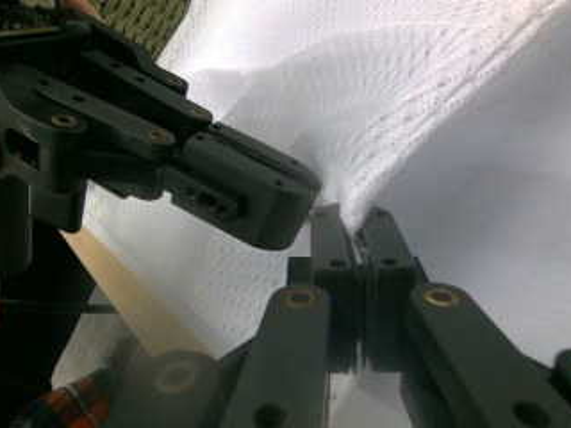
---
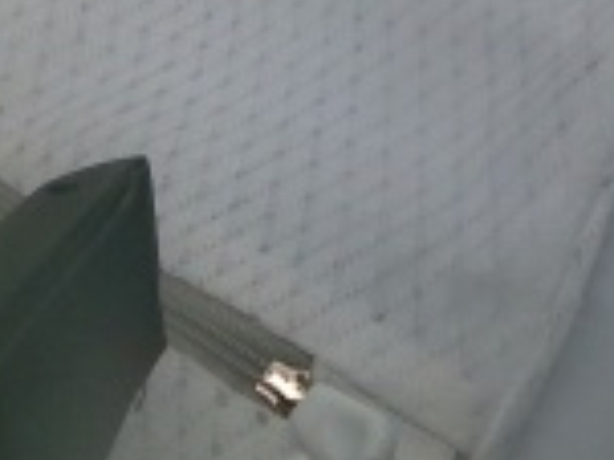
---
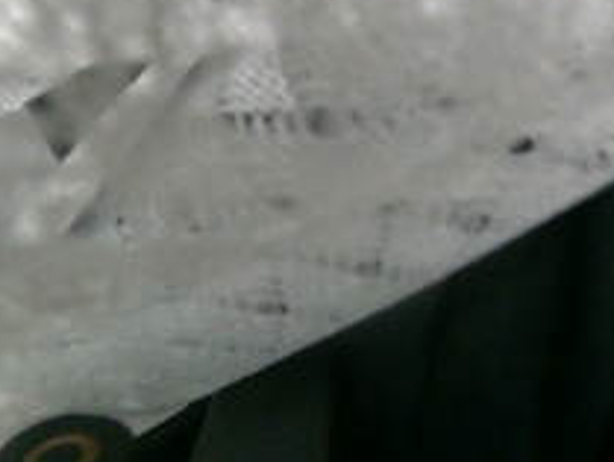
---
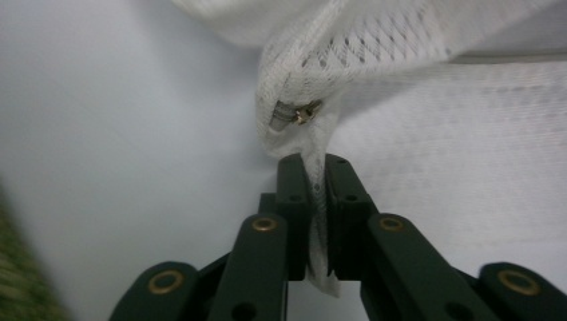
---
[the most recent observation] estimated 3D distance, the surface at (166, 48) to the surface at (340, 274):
0.105 m
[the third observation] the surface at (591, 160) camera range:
0.066 m
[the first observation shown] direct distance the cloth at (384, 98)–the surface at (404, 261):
0.069 m
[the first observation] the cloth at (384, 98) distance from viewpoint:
0.126 m
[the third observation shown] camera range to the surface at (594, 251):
0.067 m
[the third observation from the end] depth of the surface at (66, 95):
0.185 m
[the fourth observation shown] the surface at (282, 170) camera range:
0.088 m
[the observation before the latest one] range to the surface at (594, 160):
0.066 m
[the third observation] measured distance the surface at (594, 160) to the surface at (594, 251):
0.010 m
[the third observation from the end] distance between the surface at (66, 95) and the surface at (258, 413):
0.079 m
